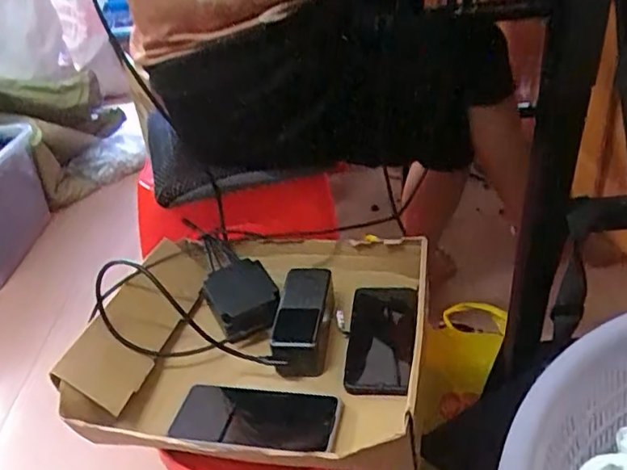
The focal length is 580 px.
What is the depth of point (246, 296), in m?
0.67
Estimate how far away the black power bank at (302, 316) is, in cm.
66.2
